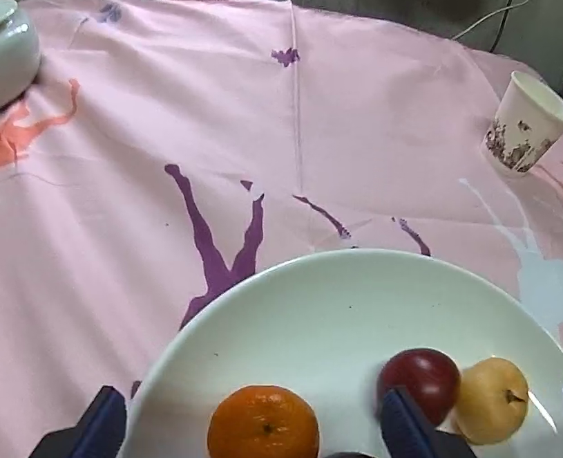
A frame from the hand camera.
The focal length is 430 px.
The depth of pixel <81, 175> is 264 millimeters.
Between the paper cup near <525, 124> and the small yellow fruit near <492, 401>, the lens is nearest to the small yellow fruit.
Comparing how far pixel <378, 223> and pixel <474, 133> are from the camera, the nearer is pixel <378, 223>.
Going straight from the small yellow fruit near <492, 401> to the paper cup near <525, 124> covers 252 millimeters.
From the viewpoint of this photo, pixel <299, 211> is 267 millimeters away.
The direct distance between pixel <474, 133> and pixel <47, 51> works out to 437 millimeters.
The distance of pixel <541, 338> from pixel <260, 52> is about 353 millimeters.
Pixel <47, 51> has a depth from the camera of 363 millimeters.
